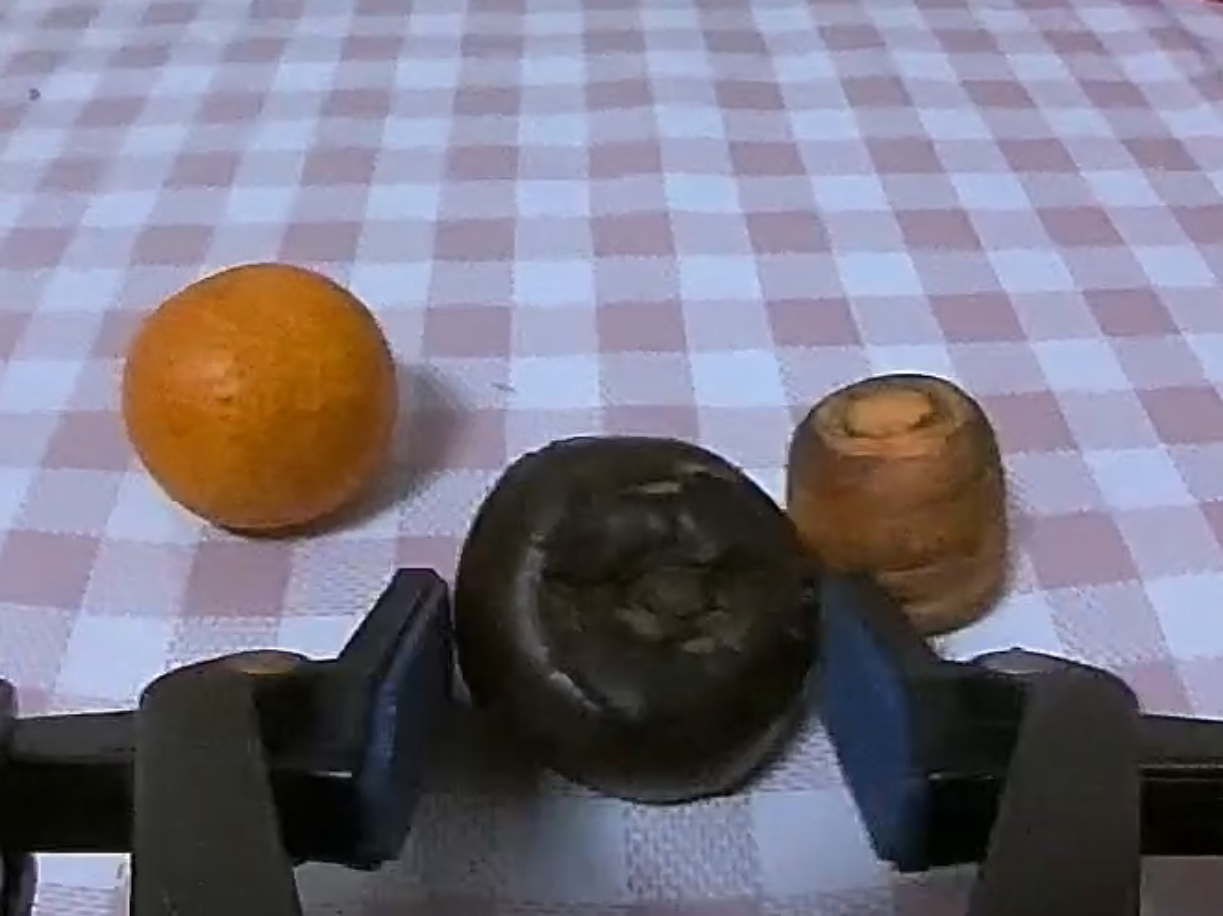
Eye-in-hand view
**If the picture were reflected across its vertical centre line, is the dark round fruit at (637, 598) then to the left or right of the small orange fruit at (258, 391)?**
Left.

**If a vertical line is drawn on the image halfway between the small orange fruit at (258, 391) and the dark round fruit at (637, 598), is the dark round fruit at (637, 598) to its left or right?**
Right.

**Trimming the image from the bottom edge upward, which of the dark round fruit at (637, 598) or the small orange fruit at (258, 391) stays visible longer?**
The small orange fruit.

